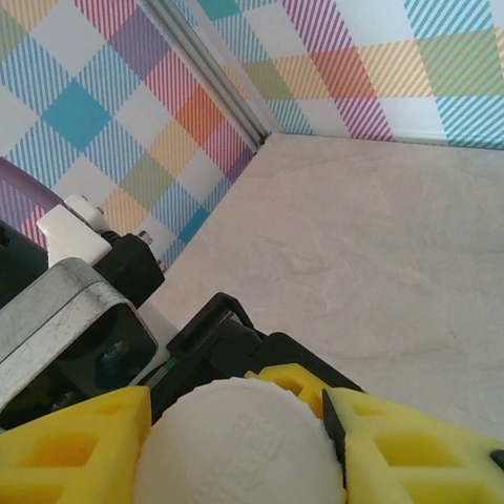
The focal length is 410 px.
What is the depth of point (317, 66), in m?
0.633
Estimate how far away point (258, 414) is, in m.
0.079
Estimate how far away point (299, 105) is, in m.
0.748
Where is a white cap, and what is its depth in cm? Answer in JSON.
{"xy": [238, 441], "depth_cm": 7.6}
